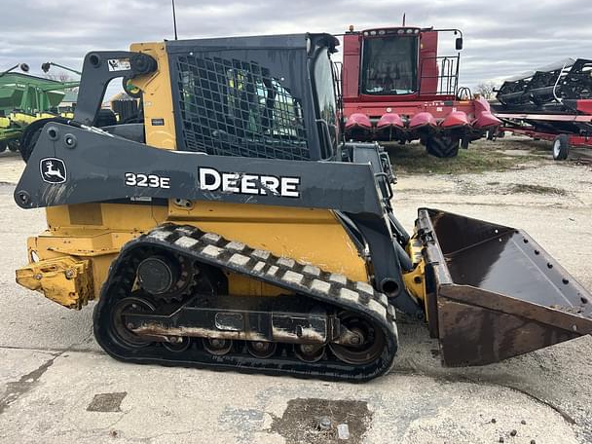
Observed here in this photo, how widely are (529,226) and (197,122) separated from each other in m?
5.55

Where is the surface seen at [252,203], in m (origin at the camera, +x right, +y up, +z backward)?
(-0.29, 0.13, -3.40)

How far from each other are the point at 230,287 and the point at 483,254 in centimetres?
233

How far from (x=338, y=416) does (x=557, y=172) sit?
37.2 feet

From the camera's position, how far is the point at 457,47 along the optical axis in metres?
12.8

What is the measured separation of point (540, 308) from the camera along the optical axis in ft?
9.99

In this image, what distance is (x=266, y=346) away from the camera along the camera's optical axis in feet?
11.5

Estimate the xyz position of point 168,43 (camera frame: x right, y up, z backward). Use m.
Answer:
(-0.87, 1.22, -3.52)

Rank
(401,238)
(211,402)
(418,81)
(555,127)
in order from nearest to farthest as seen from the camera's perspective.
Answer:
(211,402)
(401,238)
(418,81)
(555,127)

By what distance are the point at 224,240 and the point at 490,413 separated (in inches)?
78.7

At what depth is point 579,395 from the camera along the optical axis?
10.7ft

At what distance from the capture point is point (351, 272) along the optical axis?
12.0 ft

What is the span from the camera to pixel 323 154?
3698mm

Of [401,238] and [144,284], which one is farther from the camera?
[401,238]

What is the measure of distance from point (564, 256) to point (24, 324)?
18.5 ft

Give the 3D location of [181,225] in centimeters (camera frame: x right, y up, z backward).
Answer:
(-81, -2, -366)

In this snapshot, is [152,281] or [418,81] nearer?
[152,281]

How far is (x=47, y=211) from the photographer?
12.8ft

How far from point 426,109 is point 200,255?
36.8ft

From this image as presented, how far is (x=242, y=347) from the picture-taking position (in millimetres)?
3587

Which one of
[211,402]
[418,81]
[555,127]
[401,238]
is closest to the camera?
[211,402]

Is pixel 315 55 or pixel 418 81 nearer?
pixel 315 55

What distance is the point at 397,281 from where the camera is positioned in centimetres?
375
